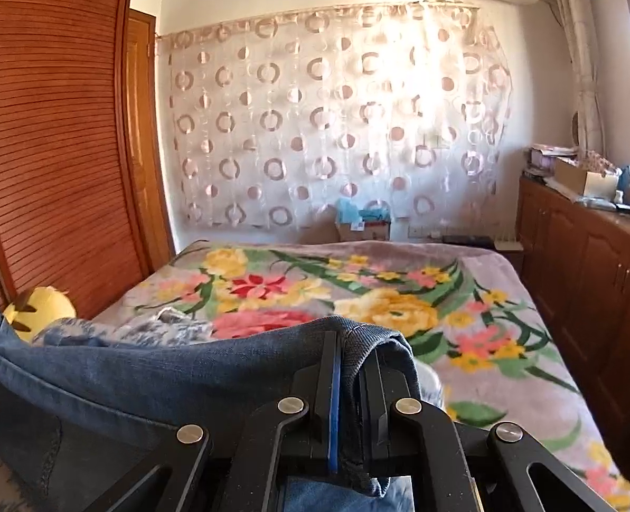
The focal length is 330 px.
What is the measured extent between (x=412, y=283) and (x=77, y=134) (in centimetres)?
136.9

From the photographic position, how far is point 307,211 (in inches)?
84.62

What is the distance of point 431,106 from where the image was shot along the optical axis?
174.3 cm

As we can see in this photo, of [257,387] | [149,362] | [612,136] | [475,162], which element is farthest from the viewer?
[475,162]

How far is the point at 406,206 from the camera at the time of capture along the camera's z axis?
199.8 cm

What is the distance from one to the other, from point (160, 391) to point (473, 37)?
2225mm

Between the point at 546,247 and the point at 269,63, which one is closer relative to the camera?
the point at 546,247

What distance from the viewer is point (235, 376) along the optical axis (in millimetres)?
142

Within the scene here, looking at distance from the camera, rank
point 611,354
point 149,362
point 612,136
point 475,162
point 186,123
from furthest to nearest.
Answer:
1. point 186,123
2. point 475,162
3. point 612,136
4. point 611,354
5. point 149,362

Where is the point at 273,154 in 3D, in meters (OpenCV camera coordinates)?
(-0.275, -0.657, 2.054)

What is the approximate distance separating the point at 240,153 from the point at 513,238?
1.911m

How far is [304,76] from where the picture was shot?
6.038 ft

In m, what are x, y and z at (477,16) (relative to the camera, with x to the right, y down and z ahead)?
(0.966, -1.517, 1.453)

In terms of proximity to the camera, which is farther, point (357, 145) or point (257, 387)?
point (357, 145)

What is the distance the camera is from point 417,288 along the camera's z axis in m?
1.046

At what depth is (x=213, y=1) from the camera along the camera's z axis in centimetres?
172.1

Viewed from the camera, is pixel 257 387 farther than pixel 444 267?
No

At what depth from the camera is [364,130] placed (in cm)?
190.3

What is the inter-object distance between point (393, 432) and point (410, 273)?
1.129 metres

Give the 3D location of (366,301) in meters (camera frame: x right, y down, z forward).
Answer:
(0.159, 0.140, 1.002)

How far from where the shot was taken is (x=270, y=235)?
2.253 meters

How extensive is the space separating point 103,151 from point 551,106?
2.474m

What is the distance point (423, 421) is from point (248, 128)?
86.18 inches
